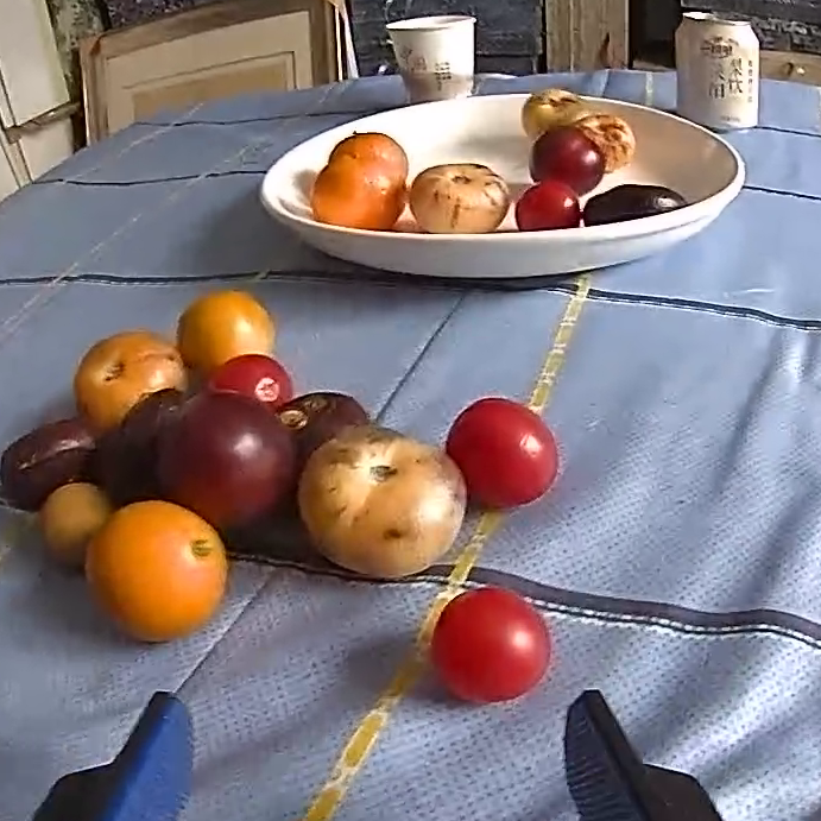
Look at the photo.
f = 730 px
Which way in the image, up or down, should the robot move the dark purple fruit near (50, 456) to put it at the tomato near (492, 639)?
down
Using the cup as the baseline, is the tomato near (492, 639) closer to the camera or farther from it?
closer
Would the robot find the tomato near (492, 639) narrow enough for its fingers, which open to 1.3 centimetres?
No.
